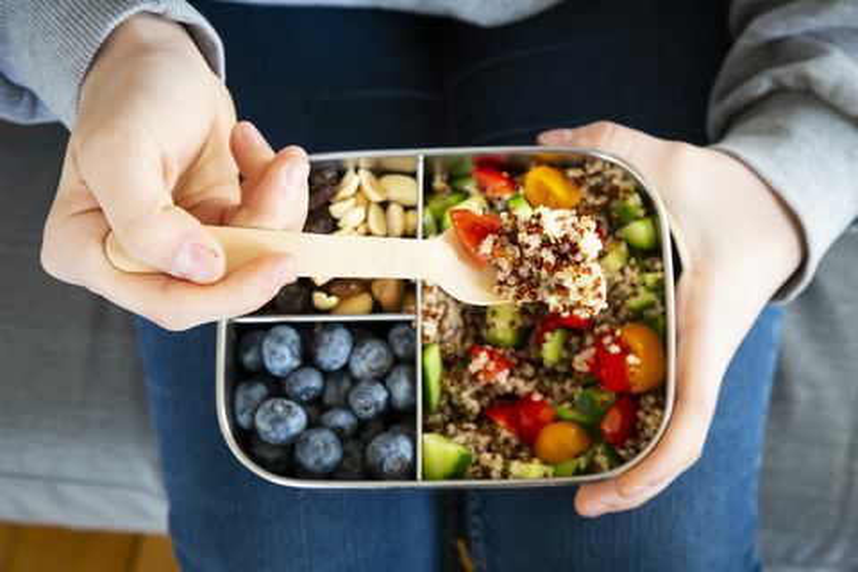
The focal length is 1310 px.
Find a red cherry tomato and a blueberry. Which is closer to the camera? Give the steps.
Red cherry tomato: pixel (474, 231), depth ~ 41.3 cm
Blueberry: pixel (249, 401), depth ~ 45.6 cm
Comparison: 41.3 < 45.6
Closer: red cherry tomato
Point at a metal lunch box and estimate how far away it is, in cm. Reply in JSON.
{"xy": [424, 179], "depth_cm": 47.3}
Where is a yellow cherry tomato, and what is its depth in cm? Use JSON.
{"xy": [644, 356], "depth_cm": 44.3}
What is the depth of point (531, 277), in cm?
40.1
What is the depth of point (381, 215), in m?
0.47
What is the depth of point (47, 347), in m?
0.54
